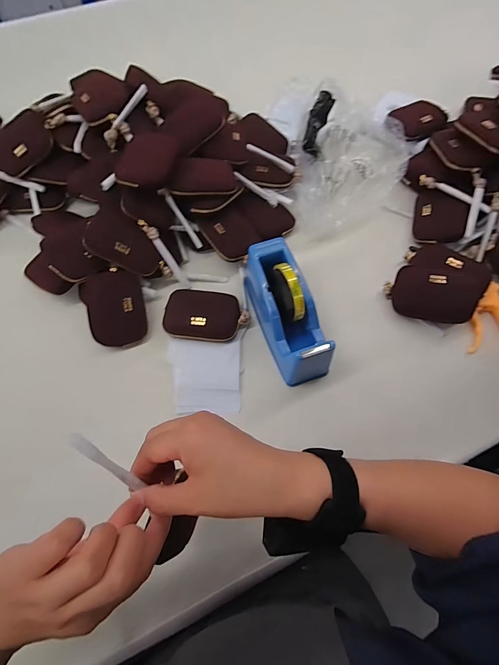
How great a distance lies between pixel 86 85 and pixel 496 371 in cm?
85.0

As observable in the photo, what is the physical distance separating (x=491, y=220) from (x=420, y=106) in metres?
0.307

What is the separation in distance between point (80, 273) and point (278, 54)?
3.427 feet

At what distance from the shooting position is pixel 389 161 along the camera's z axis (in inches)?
26.17

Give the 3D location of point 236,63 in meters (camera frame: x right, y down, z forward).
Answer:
(-0.042, -0.879, 1.082)

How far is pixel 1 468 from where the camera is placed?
2.627ft

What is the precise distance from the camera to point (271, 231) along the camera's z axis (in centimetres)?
59.3

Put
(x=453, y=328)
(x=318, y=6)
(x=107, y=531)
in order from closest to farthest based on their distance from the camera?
1. (x=107, y=531)
2. (x=453, y=328)
3. (x=318, y=6)

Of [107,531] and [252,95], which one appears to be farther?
[252,95]

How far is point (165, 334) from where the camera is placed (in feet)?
1.726

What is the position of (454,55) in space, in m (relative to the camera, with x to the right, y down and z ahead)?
(0.585, -0.789, 0.945)

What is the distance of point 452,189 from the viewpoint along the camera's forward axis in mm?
569

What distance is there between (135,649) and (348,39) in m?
1.509

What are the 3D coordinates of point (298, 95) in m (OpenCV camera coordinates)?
(0.105, -0.506, 0.709)

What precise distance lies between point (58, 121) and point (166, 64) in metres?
0.651

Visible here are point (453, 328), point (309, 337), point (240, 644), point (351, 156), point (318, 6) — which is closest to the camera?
point (240, 644)

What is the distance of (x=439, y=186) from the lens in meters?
0.578

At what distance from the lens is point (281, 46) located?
1.064 m

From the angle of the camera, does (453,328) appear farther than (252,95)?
No

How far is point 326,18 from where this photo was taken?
102.8 cm

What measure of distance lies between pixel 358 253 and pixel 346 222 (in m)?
0.061

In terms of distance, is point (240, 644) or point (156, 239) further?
point (156, 239)

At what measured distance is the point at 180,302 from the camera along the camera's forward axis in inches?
20.76
